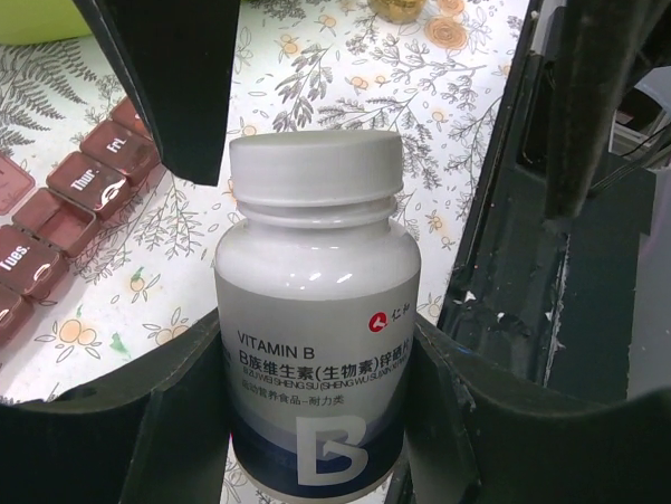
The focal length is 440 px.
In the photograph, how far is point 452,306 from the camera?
0.948 feet

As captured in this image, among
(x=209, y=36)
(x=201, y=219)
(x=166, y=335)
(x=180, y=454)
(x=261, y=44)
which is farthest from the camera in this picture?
(x=261, y=44)

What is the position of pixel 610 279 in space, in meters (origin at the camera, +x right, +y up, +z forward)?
(0.197, -0.020, 0.317)

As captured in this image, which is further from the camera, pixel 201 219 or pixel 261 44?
pixel 261 44

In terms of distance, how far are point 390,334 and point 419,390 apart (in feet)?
0.063

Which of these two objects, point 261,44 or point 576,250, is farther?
point 261,44

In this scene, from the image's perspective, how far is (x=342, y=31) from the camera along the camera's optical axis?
0.368 m

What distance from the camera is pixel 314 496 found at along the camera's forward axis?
10.5 cm

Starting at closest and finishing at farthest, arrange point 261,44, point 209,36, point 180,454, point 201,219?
point 180,454 < point 209,36 < point 201,219 < point 261,44

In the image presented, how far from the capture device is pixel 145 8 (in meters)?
0.087

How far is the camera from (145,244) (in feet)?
0.869

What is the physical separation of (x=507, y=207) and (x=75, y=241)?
0.947 feet

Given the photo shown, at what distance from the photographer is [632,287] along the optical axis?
318mm

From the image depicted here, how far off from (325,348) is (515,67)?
0.385 metres

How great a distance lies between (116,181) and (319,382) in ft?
0.709

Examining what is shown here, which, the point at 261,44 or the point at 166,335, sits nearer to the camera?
the point at 166,335

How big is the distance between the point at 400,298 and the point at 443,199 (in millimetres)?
237

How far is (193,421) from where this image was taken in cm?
9.1

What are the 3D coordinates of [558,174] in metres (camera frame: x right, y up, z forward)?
(0.033, 0.011, 0.066)

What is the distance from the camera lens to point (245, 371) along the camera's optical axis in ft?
0.324

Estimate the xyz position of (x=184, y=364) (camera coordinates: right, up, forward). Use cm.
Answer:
(-3.2, -2.4, 9.1)

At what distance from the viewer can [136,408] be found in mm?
65

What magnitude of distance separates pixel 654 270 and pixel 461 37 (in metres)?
0.248
